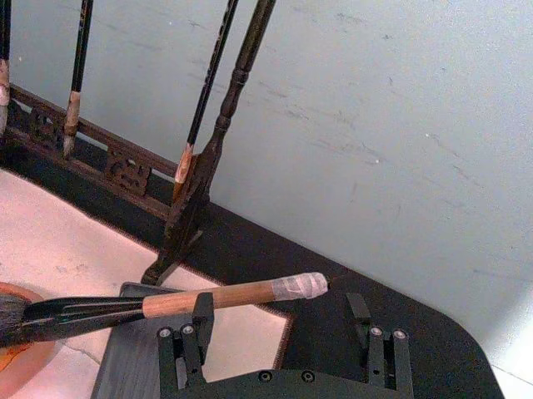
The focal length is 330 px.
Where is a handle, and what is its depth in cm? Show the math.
Location: (308, 286)
Edge pixels: (143, 306), (326, 283)
Size in the image = √((326 − 143)² + (306 − 283)²) = 184 px
Real size ≈ 11.3 cm
Depth = focal length × real size ÷ size in the image = 330 × 11.3 ÷ 184 = 20.3 cm
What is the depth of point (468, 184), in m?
0.393
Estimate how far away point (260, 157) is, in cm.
45.4
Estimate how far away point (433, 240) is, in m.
0.429
